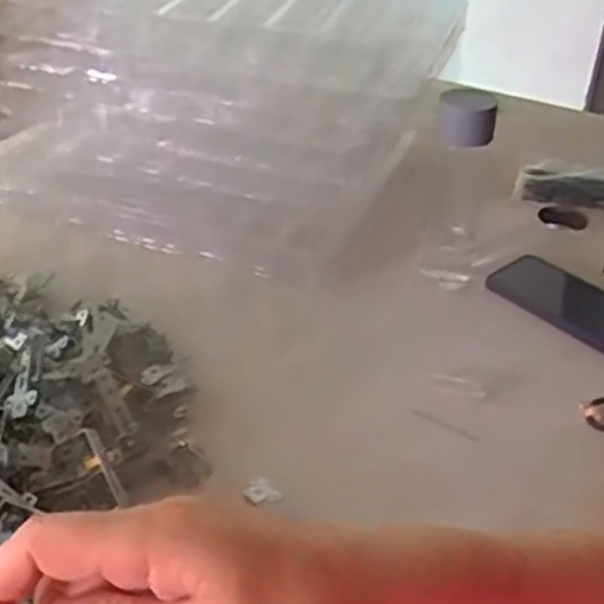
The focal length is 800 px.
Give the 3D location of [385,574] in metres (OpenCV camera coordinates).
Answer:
(0.032, 0.105, 0.306)

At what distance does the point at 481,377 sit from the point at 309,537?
45.0 cm

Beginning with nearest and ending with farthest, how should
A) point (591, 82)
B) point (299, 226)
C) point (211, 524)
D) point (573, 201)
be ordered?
point (211, 524) < point (299, 226) < point (573, 201) < point (591, 82)

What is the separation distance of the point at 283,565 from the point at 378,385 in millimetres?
434

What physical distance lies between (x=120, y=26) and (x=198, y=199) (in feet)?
0.616

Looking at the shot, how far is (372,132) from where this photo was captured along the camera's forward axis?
0.763m

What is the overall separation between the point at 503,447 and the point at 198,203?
41.5cm

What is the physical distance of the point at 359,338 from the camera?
2.511 ft

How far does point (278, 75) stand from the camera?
757 millimetres

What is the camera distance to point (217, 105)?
2.602 ft

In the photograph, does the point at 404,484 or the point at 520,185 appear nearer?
the point at 404,484

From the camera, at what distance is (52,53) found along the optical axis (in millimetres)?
824

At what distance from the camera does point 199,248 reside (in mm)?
899

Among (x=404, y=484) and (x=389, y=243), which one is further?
(x=389, y=243)

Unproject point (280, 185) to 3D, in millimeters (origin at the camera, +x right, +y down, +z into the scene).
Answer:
(-22, -118, 820)

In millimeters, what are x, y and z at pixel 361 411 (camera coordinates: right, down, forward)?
(53, 97, 703)

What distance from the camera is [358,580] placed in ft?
0.978

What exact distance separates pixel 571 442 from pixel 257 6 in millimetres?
547

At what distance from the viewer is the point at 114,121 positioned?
856mm

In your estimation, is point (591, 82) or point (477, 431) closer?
point (477, 431)

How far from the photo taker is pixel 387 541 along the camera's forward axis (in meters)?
0.317

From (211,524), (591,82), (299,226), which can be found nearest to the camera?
(211,524)

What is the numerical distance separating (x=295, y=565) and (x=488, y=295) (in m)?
0.601
